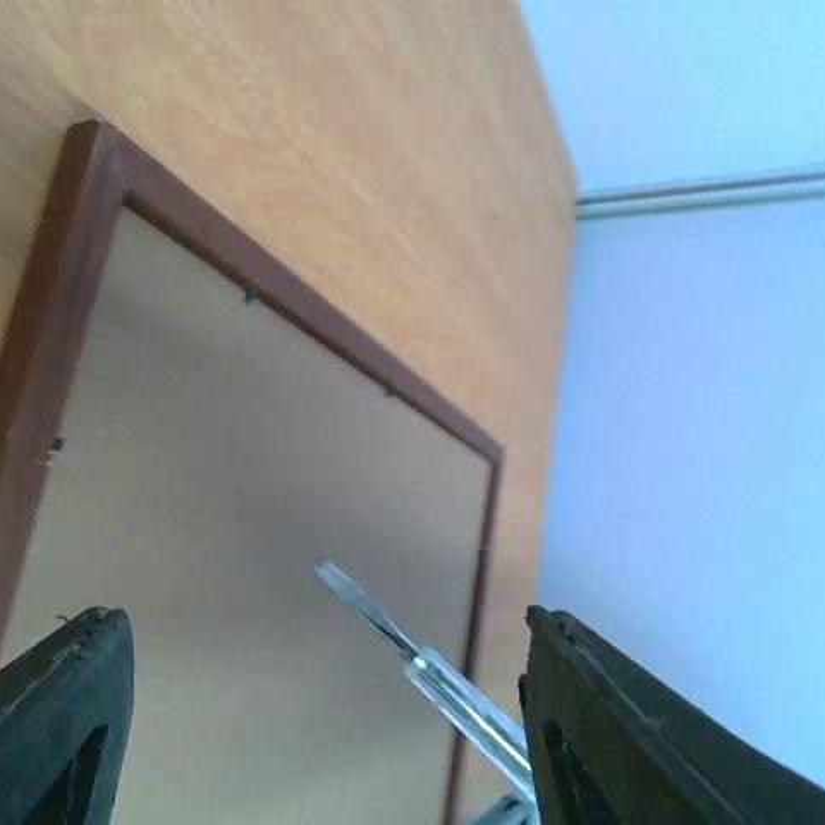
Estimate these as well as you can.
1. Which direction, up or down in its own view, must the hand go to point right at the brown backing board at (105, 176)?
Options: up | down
up
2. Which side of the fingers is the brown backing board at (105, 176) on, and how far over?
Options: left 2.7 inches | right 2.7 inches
left 2.7 inches
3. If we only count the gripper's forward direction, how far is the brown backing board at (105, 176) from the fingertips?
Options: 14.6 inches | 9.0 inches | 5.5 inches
5.5 inches
